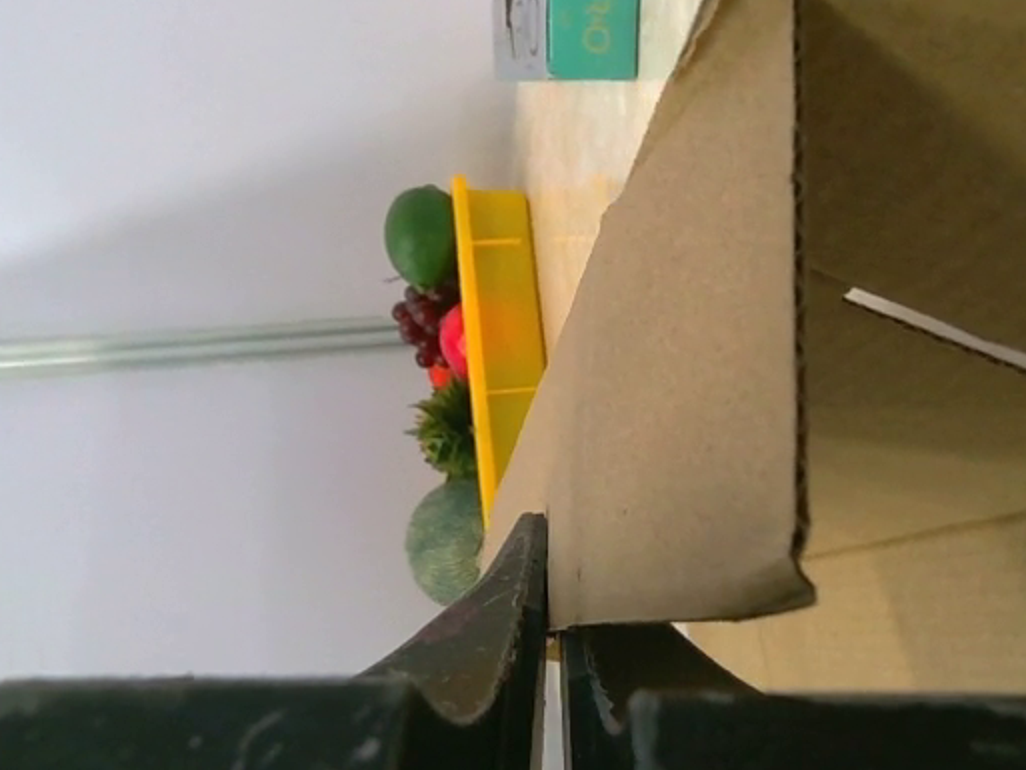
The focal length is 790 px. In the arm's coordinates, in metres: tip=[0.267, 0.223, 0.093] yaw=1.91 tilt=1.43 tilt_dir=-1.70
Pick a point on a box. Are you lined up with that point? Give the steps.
Box: pixel (567, 25)
Going straight down, the gripper lands at: (978, 493)
Error right in the picture ≈ -0.234 m
Error up in the picture ≈ 0.101 m
Picture right, in the arm's axes = (cos(yaw), sin(yaw)) = (cos(1.91), sin(1.91)) = (-0.333, 0.943)
Picture up, in the arm's axes = (-sin(yaw), cos(yaw)) = (-0.943, -0.333)
Move = error right × picture right + error up × picture up = -0.234 × (-0.333, 0.943) + 0.101 × (-0.943, -0.333) = (-0.017, -0.254) m
Goal = tip + move = (0.267, 0.223) + (-0.017, -0.254) = (0.250, -0.031) m
Length of the move = √((-0.017)² + (-0.254)²) = 0.255 m
Lined up (within 0.02 m)? 0.255 ≥ 0.02, so no
